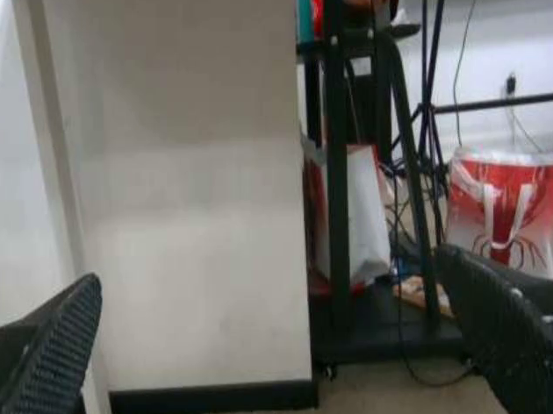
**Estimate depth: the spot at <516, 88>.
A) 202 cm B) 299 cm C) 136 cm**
B) 299 cm

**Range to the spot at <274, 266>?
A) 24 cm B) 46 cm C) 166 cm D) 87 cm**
D) 87 cm

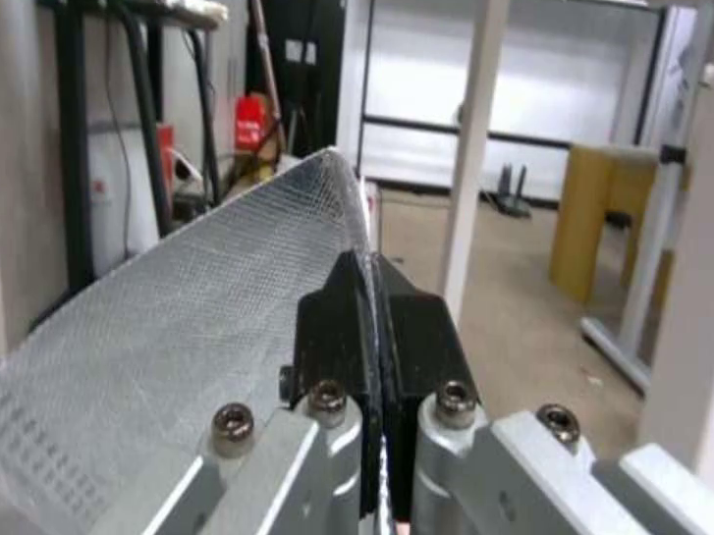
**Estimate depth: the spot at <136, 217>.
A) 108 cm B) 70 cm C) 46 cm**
A) 108 cm

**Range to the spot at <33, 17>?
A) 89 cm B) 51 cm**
A) 89 cm

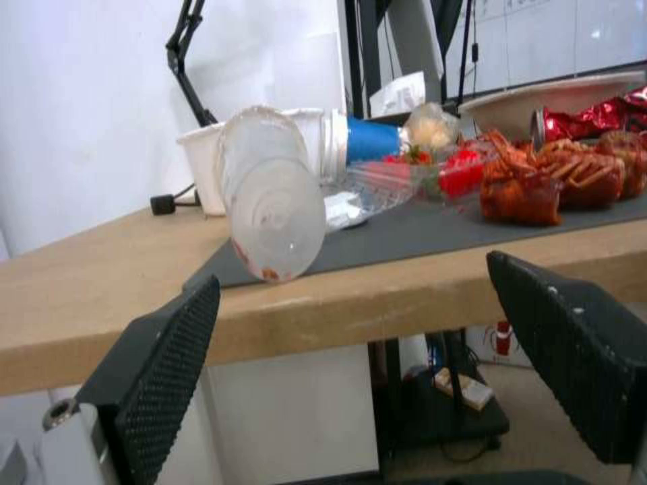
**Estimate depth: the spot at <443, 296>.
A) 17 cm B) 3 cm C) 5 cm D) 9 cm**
A) 17 cm

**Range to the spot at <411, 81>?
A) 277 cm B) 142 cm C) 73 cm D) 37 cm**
C) 73 cm

